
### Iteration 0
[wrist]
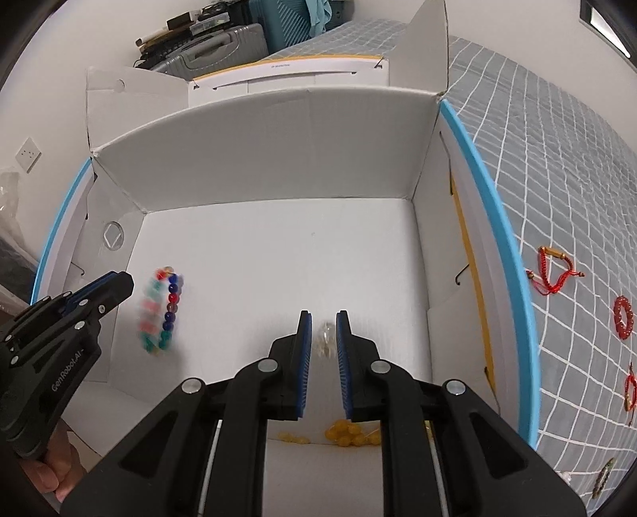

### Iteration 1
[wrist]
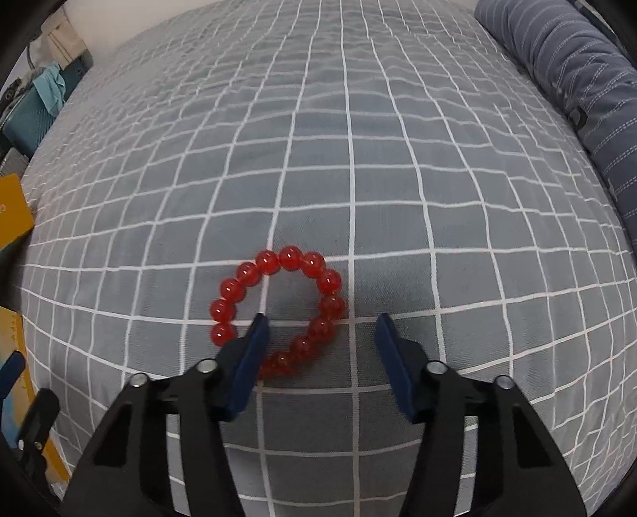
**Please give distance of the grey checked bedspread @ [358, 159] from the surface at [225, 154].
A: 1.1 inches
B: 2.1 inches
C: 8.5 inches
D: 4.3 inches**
D

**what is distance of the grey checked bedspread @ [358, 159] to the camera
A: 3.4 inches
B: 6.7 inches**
B

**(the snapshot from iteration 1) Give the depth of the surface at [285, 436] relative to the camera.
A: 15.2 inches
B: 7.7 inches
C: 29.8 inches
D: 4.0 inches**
D

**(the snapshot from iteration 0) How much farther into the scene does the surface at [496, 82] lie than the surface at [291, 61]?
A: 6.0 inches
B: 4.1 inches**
A

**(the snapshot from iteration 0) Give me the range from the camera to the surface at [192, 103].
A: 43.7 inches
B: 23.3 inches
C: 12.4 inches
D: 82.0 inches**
C

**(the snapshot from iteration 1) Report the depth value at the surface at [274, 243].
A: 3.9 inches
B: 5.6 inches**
B

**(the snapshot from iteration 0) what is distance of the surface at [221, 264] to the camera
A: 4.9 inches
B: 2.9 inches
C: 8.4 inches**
C

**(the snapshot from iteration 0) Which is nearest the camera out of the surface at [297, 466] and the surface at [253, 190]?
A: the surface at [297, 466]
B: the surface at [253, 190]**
A

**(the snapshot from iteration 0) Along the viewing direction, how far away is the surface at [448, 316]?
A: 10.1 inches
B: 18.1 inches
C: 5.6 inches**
C

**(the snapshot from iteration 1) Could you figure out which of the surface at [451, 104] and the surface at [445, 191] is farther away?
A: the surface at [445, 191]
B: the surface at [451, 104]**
B

